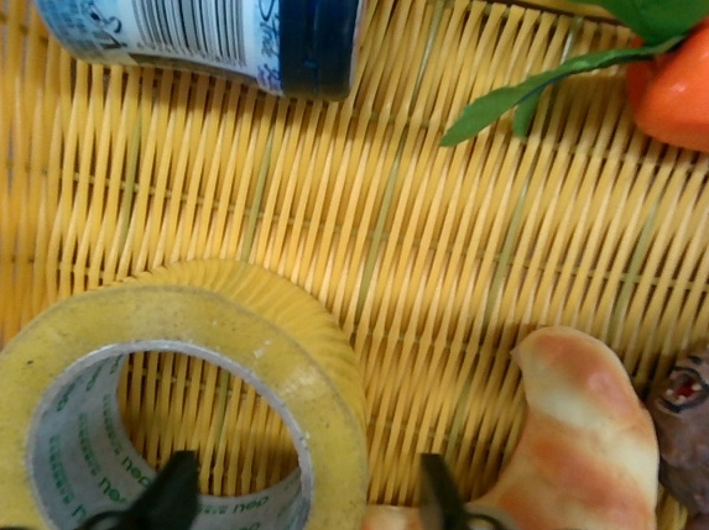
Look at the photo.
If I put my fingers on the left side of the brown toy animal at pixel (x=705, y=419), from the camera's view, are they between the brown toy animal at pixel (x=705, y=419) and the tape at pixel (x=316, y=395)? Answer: Yes
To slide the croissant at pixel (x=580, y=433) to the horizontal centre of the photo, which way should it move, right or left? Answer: Left
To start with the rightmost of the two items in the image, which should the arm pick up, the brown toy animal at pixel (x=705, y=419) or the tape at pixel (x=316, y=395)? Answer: The brown toy animal
